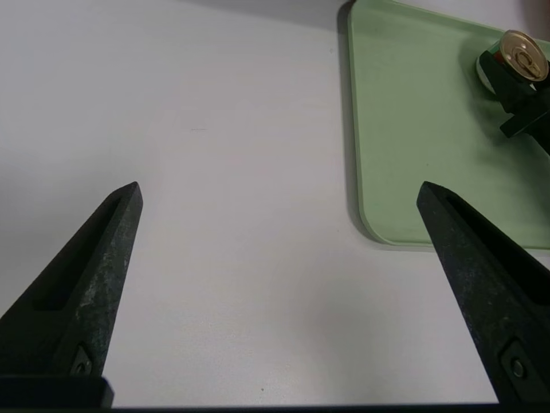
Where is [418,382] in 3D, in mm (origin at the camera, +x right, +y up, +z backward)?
(126, -156, -334)

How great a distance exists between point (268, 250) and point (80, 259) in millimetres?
233

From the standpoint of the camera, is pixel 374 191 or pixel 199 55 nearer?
pixel 199 55

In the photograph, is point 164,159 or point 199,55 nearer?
point 164,159

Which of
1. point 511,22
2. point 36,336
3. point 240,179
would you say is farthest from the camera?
point 511,22

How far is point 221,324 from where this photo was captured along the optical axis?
28.8 centimetres

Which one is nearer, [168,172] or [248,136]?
[168,172]

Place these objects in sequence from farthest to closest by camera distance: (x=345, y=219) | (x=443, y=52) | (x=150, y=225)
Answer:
(x=443, y=52) > (x=345, y=219) > (x=150, y=225)

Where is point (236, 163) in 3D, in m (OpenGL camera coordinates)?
(-0.034, 0.037, -0.319)

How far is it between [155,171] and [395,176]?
0.23m

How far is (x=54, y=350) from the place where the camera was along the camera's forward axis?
0.209ft

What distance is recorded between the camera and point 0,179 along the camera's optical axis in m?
0.26

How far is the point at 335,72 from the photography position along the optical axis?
1.228 feet

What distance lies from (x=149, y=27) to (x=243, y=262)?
22.2 cm

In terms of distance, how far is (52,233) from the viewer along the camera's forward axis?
10.27 inches

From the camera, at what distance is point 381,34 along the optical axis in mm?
403

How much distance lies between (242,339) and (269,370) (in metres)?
0.03

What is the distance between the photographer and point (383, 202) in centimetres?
35.9

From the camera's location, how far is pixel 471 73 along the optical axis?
1.429ft

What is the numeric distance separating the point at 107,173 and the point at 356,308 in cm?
23.8

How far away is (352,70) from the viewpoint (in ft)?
1.22

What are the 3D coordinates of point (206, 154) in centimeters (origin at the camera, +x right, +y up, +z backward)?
(-5.9, 4.5, -31.2)

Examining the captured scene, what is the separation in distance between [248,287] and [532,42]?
0.42 m
